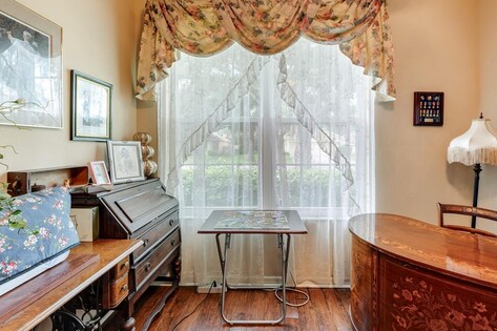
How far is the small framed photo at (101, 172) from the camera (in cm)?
180.8
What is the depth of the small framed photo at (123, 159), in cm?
201.8
